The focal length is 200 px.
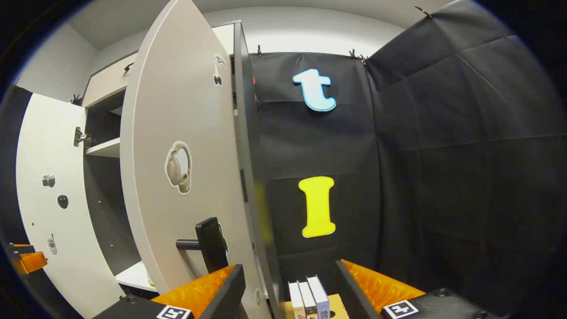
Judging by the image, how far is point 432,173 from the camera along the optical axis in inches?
23.71

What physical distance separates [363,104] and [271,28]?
81.8cm

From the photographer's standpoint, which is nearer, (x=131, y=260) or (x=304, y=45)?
(x=131, y=260)

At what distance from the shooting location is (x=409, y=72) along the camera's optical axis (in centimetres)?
66.6

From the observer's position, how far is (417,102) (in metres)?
0.655

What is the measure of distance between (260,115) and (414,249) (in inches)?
39.00

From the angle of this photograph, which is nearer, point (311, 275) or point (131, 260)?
point (131, 260)

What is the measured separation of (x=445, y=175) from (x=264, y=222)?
2.147 feet

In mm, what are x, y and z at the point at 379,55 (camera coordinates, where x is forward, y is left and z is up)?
(838, -514, 658)

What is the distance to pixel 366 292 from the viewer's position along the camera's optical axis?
79 millimetres

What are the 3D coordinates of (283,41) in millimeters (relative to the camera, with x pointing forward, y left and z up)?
(1015, 1, 831)

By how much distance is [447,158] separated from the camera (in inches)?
20.82

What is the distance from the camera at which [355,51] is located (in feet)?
3.453

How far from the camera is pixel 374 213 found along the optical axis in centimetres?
89.5

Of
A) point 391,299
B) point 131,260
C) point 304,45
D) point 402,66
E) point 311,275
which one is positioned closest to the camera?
point 391,299

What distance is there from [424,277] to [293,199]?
747 mm

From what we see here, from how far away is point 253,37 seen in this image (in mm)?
1000
